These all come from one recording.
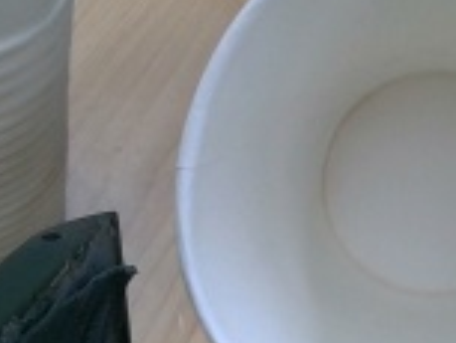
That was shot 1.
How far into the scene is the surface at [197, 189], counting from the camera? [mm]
Approximately 82 mm
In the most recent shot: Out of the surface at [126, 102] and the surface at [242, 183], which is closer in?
The surface at [242, 183]
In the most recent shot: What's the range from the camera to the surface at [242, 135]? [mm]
Approximately 87 mm
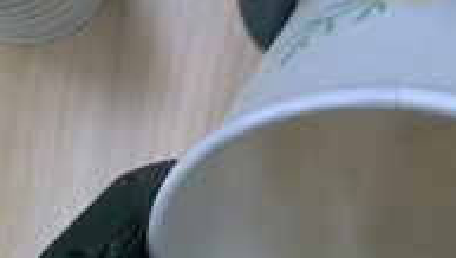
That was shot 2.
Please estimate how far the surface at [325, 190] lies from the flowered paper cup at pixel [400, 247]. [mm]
Approximately 22 mm
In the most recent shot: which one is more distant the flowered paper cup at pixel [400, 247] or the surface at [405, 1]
The flowered paper cup at pixel [400, 247]
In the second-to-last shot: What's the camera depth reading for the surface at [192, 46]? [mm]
Approximately 312 mm
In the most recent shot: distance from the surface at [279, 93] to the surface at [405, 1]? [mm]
Approximately 29 mm
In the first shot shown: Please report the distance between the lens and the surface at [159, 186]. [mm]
Approximately 261 mm
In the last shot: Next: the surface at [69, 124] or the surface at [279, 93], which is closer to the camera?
The surface at [279, 93]
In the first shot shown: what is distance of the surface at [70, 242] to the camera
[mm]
Approximately 93 mm
